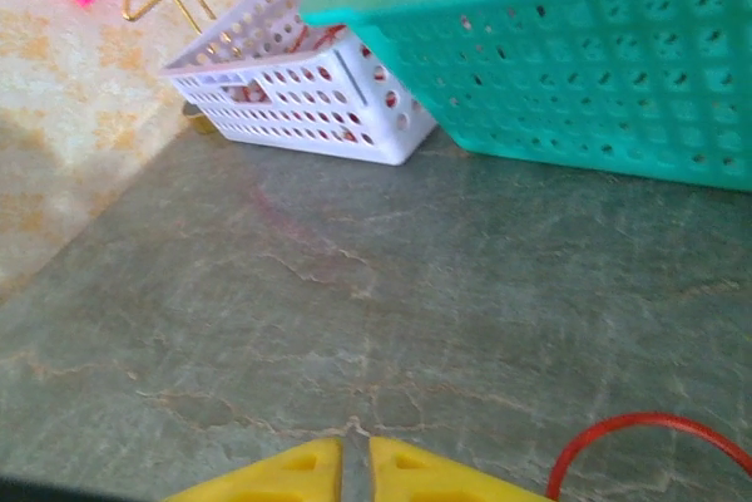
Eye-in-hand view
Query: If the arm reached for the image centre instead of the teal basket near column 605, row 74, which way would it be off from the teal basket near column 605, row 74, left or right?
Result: Left.
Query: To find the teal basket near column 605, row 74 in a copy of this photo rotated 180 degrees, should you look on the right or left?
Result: Left.
